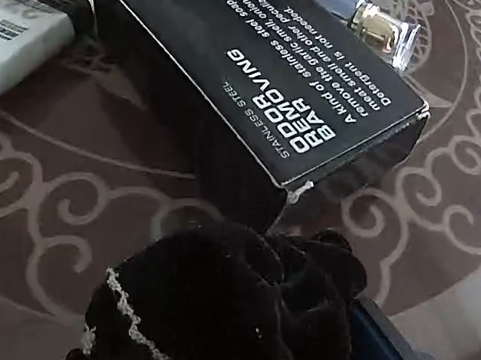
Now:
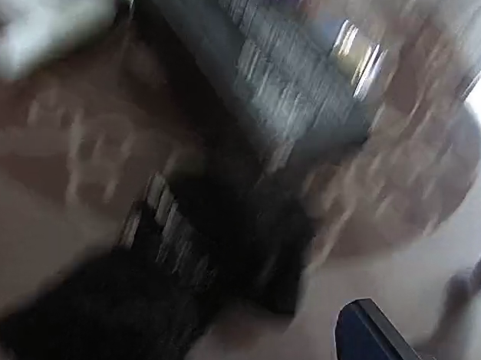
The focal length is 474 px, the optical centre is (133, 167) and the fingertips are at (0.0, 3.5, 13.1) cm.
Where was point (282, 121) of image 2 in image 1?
[298, 124]
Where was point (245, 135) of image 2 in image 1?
[251, 153]
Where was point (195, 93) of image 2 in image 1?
[183, 113]
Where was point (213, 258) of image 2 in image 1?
out of view
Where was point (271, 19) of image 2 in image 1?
[266, 4]
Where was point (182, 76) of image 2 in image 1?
[165, 96]
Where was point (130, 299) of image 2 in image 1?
out of view
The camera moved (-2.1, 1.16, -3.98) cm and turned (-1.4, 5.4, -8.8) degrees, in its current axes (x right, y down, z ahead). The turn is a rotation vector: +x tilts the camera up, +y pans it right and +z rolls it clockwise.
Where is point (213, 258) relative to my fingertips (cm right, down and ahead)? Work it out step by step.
Match in image 1: out of view, so can't triangulate
Depth by eye ≈ 12.4 cm
Right of the camera = (x - centre x) × depth / focal length = (213 - 133) × 12.4 / 474 = 2.1 cm
Down from the camera = (y - centre y) × depth / focal length = (258 - 167) × 12.4 / 474 = 2.4 cm
Offset = (right, down, depth) - fingertips = (2.1, 2.4, 12.4) - (0.0, 3.5, 13.1) = (2.1, -1.1, -0.7) cm
Between the fingers? maybe
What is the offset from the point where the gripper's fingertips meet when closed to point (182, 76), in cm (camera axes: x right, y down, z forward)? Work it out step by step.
Match in image 1: (165, 96)
Lens distortion: small
Corrected for the turn = (165, 96) rotated by (1.4, -5.4, 8.8) degrees = (132, 87)
Parallax in x = 132 - 182 = -50 px
Pixels from centre = 132 - 133 = -1 px
Depth = (focal length × move right - pixels from centre × move ahead) / parallax = (474 × (-2.1) - (-1) × (-3.98)) / (-50) = (-995.4 - 3.98) / (-50) = -999.38 / (-50) = 20.0 cm
Right of the camera = (x - centre x) × depth / focal length = (182 - 133) × 20.0 / 474 = 2.1 cm
Down from the camera = (y - centre y) × depth / focal length = (76 - 167) × 20.0 / 474 = -3.8 cm
Offset = (right, down, depth) - fingertips = (2.1, -3.8, 20.0) - (0.0, 3.5, 13.1) = (2.1, -7.3, 6.9) cm
Between the fingers? no
